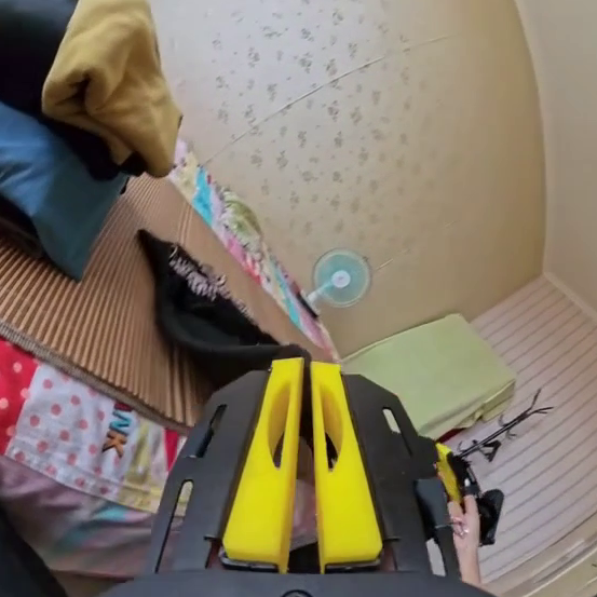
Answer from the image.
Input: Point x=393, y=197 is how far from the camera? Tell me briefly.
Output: Looks like 7.1 ft.
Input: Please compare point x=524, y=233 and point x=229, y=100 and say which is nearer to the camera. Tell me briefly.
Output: Point x=229, y=100, I think.
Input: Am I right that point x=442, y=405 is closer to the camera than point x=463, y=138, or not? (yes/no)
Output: no
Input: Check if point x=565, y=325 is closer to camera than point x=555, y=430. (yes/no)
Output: no
